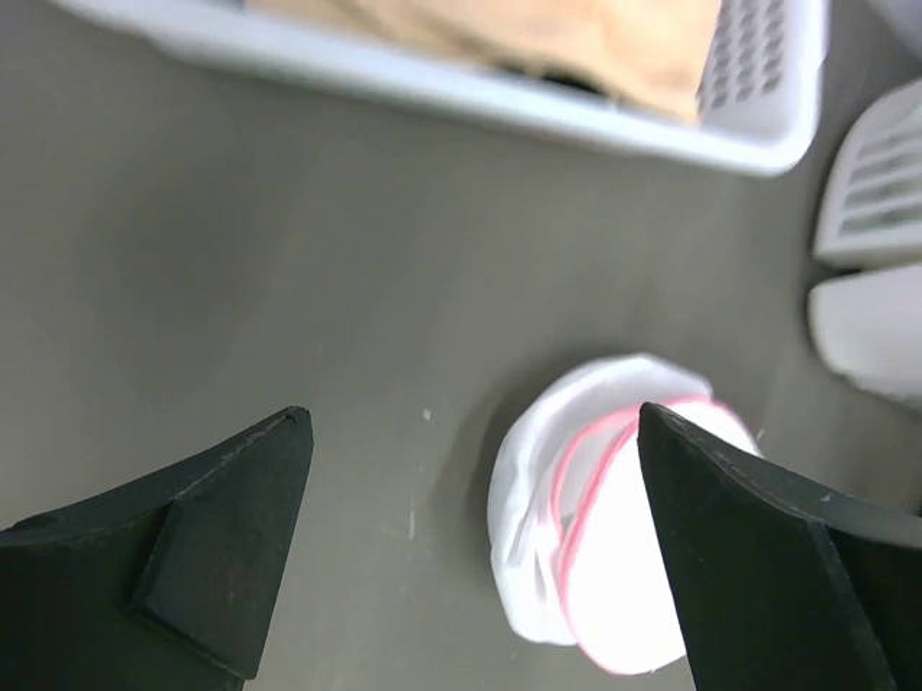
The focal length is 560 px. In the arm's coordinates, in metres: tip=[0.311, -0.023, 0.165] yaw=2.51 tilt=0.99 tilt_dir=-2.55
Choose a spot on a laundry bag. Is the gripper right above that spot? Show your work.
Laundry bag: at (574, 547)
Going straight down, the gripper lands at: (335, 393)
Offset right in the picture ≈ 0.105 m
Offset up in the picture ≈ -0.077 m
Picture right, in the arm's axes = (cos(yaw), sin(yaw)) = (cos(2.51), sin(2.51)) = (-0.807, 0.590)
Picture up, in the arm's axes = (-sin(yaw), cos(yaw)) = (-0.590, -0.807)
Move = offset right × picture right + offset up × picture up = 0.105 × (-0.807, 0.590) + (-0.077) × (-0.590, -0.807) = (-0.039, 0.124) m
Goal = tip + move = (0.311, -0.023) + (-0.039, 0.124) = (0.272, 0.101) m
Distance to move = √((-0.039)² + 0.124²) = 0.130 m
Lined up (within 0.02 m)? 0.130 ≥ 0.02, so no
